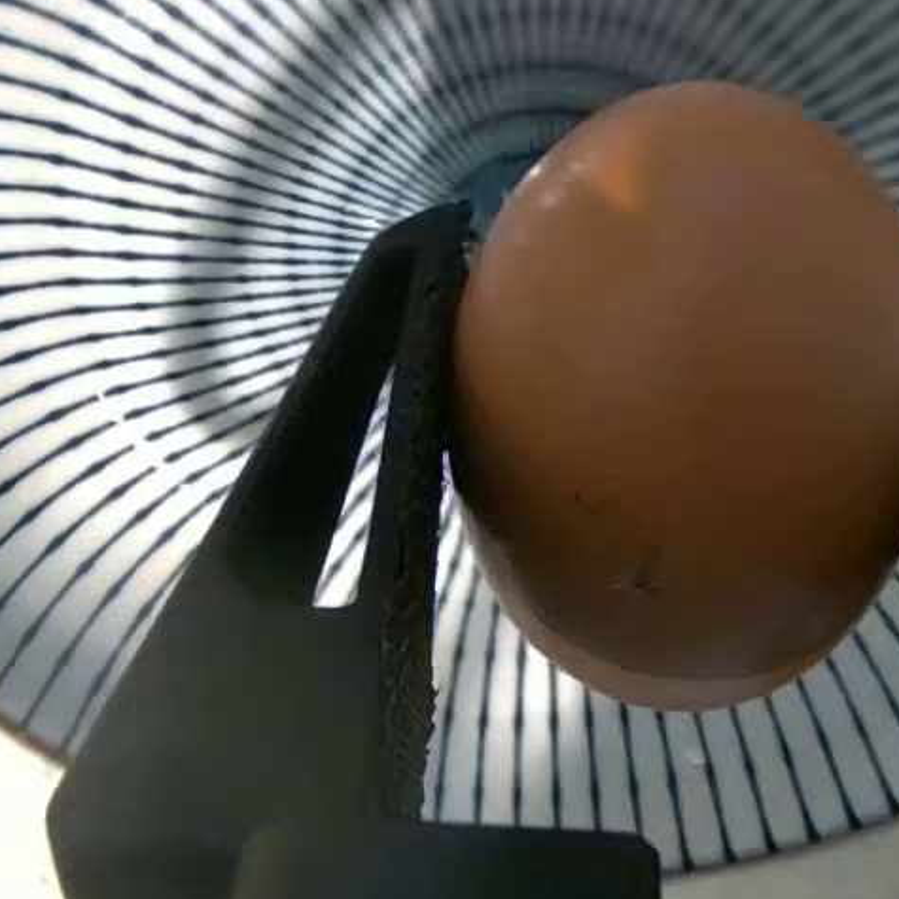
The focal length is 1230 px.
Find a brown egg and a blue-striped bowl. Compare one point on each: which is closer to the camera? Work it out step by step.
Brown egg: pixel (691, 394), depth ≈ 9.7 cm
Blue-striped bowl: pixel (106, 16), depth ≈ 13.1 cm
Compare the depths: 9.7 < 13.1
Answer: brown egg
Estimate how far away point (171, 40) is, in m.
0.134
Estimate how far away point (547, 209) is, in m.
0.103
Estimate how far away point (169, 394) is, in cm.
15.5
